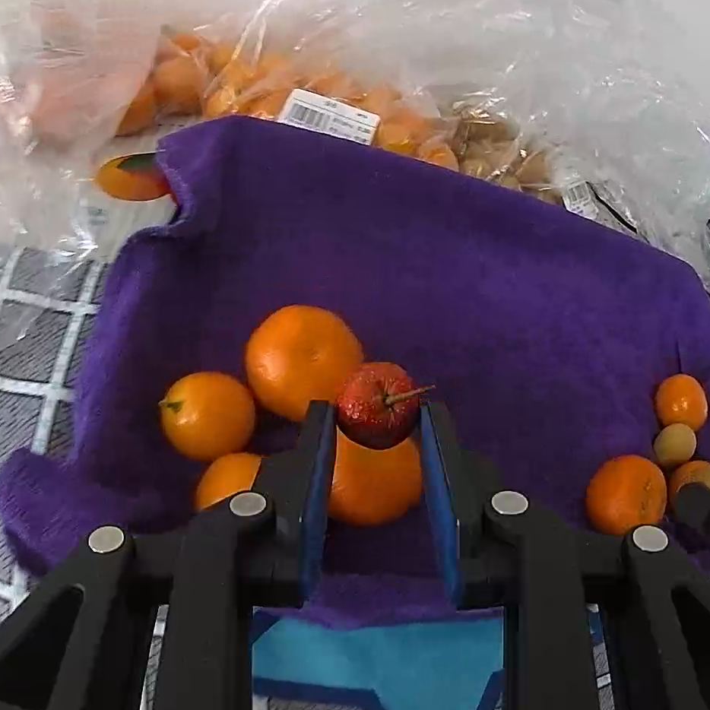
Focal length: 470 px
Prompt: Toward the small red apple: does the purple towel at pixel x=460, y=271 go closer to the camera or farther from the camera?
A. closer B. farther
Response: A.

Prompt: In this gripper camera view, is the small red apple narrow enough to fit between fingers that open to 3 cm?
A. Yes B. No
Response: A.

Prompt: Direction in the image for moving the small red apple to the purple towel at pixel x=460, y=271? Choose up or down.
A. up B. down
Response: A.

